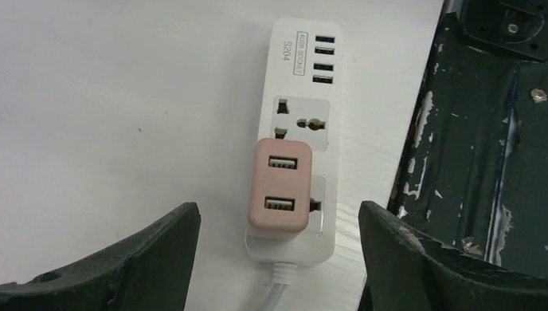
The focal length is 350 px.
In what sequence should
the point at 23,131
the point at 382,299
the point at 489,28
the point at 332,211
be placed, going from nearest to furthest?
the point at 382,299 → the point at 332,211 → the point at 23,131 → the point at 489,28

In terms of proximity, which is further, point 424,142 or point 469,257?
point 424,142

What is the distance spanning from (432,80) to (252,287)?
19.4 cm

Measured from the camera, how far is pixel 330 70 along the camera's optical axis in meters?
0.222

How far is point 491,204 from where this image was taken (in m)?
0.221

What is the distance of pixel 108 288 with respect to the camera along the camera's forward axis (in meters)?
0.071

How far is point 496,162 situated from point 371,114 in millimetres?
91

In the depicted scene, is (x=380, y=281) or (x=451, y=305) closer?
(x=451, y=305)

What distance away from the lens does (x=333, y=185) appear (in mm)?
195

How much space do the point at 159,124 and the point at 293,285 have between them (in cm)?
13.8

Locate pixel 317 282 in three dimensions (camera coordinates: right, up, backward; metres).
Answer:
(0.026, -0.077, -0.204)

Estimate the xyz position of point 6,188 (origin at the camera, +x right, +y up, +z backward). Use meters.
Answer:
(-0.169, -0.021, -0.220)

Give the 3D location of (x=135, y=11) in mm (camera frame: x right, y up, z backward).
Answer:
(-106, 111, -270)

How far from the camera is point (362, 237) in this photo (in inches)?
5.46

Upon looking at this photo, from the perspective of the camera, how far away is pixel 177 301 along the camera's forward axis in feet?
0.377

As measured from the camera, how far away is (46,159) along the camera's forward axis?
0.227 m

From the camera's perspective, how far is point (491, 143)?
23.6 cm

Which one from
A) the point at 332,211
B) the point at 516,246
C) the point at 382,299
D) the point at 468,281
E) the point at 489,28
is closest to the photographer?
the point at 468,281

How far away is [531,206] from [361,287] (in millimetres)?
127

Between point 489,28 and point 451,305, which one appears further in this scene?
point 489,28

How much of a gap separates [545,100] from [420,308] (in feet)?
0.804

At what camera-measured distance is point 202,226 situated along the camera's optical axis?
21.4cm

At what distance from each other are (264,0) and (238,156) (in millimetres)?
134
